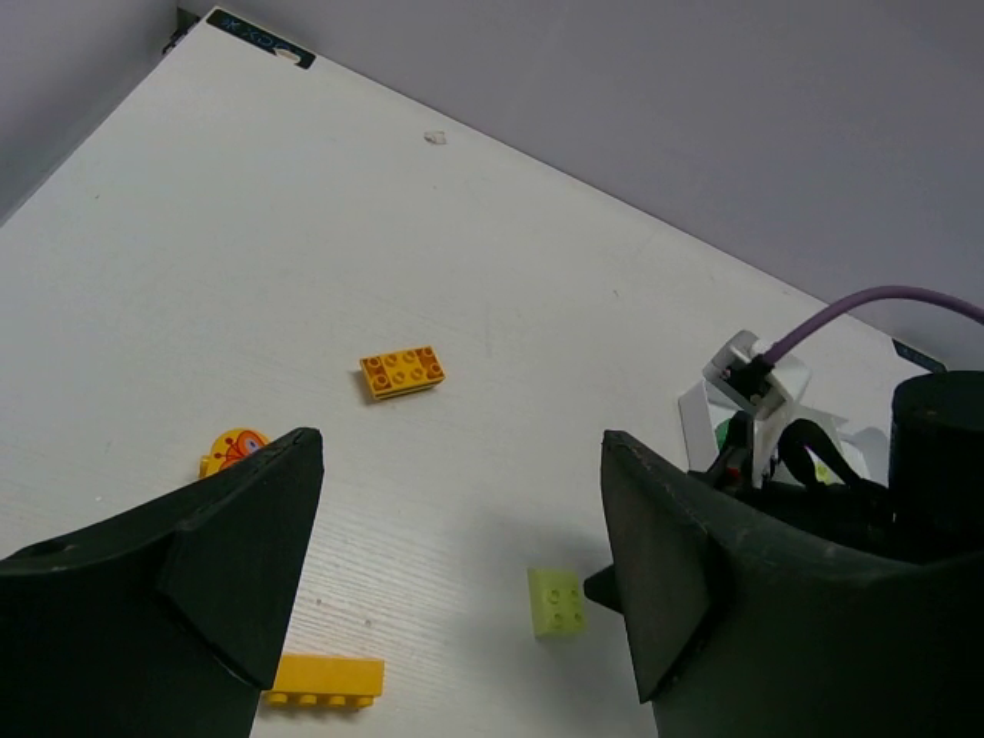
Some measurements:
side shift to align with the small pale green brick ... Right: 6 cm.
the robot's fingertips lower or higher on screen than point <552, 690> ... Higher.
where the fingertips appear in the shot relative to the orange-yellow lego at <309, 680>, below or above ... Above.
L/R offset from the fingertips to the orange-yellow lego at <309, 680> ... Left: 9 cm.
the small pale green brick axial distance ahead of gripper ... 7 cm.
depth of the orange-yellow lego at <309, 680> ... 33 cm.
